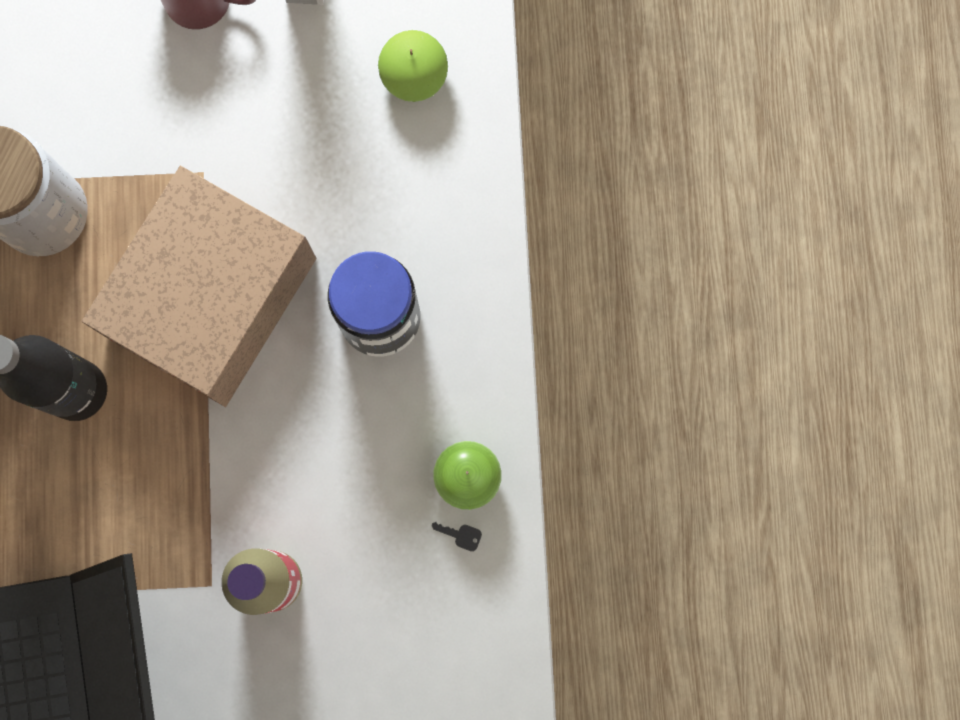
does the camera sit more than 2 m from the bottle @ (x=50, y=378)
Nope.
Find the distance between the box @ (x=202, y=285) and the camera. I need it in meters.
1.27 m.
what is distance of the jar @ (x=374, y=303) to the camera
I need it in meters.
1.23 m.
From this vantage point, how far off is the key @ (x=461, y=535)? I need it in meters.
1.33 m.
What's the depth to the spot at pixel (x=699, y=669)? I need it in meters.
2.20 m.
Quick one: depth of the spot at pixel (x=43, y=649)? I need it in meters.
1.30 m.
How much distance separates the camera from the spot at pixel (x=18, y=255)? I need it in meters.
1.37 m.
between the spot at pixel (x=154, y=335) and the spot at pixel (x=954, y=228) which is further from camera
The spot at pixel (x=954, y=228).
